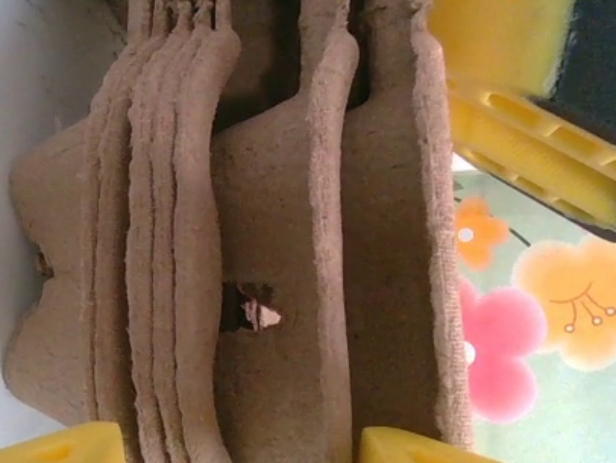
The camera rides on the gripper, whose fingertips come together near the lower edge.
<question>Does the TCP fall short of the green flowered packet at (543,348) after 20 cm along its heading?</question>
<answer>No</answer>
<question>Estimate how far the green flowered packet at (543,348) sits to the left or right of the gripper tips. Answer in centimeters. Reply in plain English.</question>
<answer>Taken left-right from the claw, the green flowered packet at (543,348) is located 12.5 cm right.</answer>
